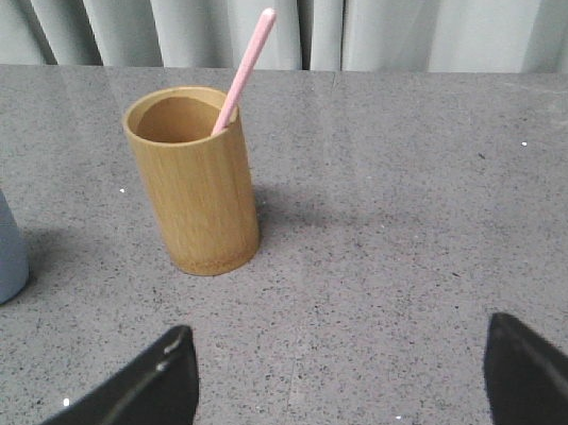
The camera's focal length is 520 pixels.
[request] If I'm looking through this camera, how far away is the bamboo holder at x=195, y=173? Use a full sentence.
[reply] Seen from the camera, the bamboo holder at x=195, y=173 lies at a depth of 35.2 cm.
[request] Does the bamboo holder at x=195, y=173 stretch wider than 5 cm?
[reply] Yep
[request] What is the depth value of the pale pink chopstick at x=268, y=15? Use a full sentence.
[reply] From the lens, the pale pink chopstick at x=268, y=15 is about 28.8 cm away.
[request] Please, the length of the bamboo holder at x=195, y=173? Use a full sentence.
[reply] The longest measurement of the bamboo holder at x=195, y=173 is around 14.7 cm.
